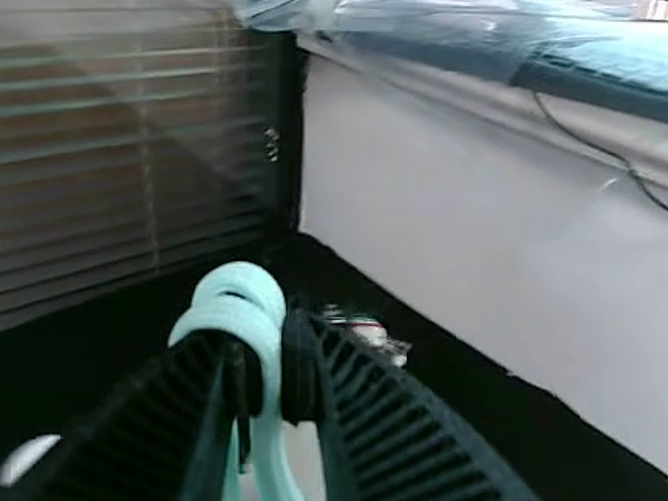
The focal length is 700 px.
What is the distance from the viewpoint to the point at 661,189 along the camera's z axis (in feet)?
1.562

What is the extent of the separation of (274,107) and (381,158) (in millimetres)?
141

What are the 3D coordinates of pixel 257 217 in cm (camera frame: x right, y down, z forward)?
(-8.9, -3.8, 80.4)

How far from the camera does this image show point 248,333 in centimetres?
12.7

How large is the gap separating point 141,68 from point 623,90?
16.01 inches

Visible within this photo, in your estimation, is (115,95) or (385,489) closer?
(385,489)

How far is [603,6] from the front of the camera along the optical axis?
559mm

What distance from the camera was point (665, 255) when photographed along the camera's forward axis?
1.631 feet

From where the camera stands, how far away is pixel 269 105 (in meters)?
0.737

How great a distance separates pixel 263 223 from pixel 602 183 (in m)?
0.408

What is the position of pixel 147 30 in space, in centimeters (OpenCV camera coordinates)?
(-16.8, -19.9, 61.5)

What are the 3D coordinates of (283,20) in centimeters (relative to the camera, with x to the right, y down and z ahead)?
(-4.5, -20.8, 62.1)

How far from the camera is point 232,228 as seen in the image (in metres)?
0.791

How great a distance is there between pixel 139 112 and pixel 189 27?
0.303ft

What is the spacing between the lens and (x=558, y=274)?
22.52 inches

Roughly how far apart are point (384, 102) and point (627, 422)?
0.340m

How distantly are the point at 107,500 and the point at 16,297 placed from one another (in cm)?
61.6

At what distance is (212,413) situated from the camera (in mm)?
108

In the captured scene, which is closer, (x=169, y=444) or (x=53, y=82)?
(x=169, y=444)

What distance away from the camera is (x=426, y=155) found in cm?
63.6
